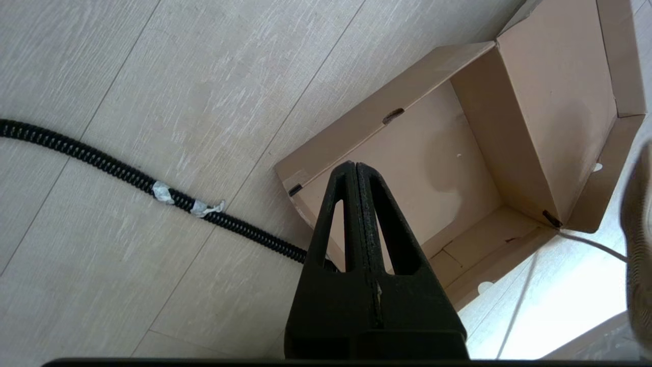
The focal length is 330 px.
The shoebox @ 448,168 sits 22.4 in from the camera.
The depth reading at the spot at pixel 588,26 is 22.0 in.
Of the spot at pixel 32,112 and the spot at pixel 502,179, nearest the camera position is the spot at pixel 32,112.
